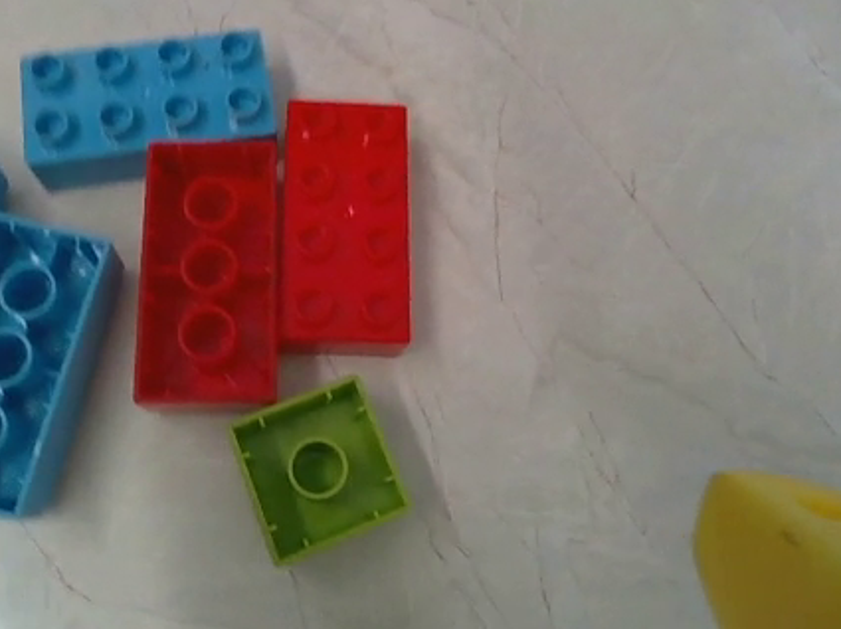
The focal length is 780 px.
If this shot were printed on clear film and looked at from the back, would the red lego at column 347, row 202 appear on the right or left of the light blue brick at column 95, row 101?
Answer:
left
Does dragging the small light blue lego at column 8, row 364 rightward take it away from the middle of the image?
Answer:
no
If this image were mirrored left-to-right, would the small light blue lego at column 8, row 364 then be to the left or right of the red lego at column 347, row 202?
Answer:
right
If the photo is trimmed a little at a time from the top, which of the red lego at column 347, row 202 or the light blue brick at column 95, row 101 gets cut off first?
Answer:
the light blue brick
With y pointing up, when moving the mouse from the small light blue lego at column 8, row 364 to the red lego at column 347, row 202, is the vertical offset positive or negative?
Answer:
positive
